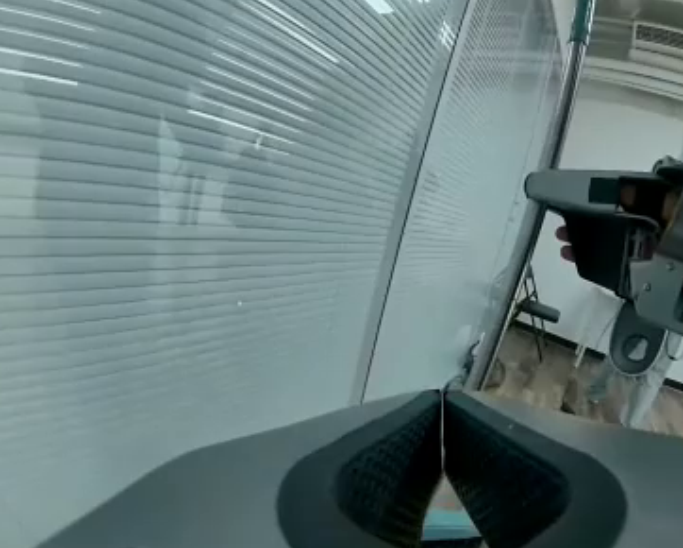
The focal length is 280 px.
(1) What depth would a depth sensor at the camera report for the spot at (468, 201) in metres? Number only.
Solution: 0.909
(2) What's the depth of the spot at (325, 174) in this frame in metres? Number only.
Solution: 0.505
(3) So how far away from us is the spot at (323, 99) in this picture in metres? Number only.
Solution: 0.440
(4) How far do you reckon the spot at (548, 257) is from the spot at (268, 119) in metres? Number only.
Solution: 2.445
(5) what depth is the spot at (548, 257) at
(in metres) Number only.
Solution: 1.991
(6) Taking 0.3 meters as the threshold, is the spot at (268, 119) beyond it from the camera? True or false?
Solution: true
